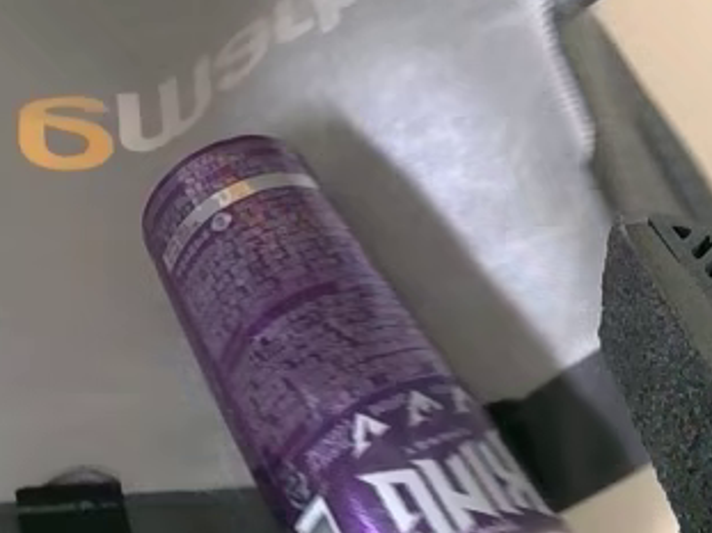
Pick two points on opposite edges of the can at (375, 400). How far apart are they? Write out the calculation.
Real span ≈ 5.9 cm
Endpoints: (256, 480), (441, 357)
Span in the image = √((441 - 256)² + (480 - 357)²) = 222 px
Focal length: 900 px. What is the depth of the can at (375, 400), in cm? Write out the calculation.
Depth = focal length × real span / span in the image = 900 × 5.9 / 222 = 23.9 cm
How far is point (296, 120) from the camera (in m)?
0.352
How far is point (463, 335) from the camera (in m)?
0.295
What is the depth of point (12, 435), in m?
0.263
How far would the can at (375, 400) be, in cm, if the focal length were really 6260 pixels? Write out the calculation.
Depth = focal length × real span / span in the image = 6260 × 5.9 / 222 = 166.4 cm
